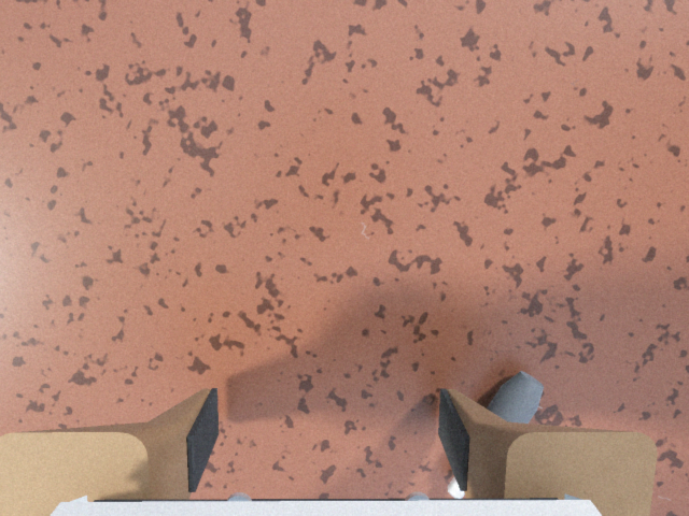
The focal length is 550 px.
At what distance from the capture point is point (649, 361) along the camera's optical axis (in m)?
0.17

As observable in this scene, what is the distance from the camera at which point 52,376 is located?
170mm

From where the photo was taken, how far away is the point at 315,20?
0.500 ft

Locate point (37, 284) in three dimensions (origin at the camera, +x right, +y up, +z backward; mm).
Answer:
(-92, -8, -165)

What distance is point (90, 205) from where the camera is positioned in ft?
0.53

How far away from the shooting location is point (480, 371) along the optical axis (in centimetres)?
17.2

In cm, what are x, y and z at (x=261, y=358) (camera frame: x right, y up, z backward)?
(-2.6, -3.1, -17.0)

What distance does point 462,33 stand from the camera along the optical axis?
15.4 cm

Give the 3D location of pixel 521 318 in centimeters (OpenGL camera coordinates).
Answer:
(5.4, -1.9, -16.9)

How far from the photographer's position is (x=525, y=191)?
162mm

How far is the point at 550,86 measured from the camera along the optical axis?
0.16 m

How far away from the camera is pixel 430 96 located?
0.16m
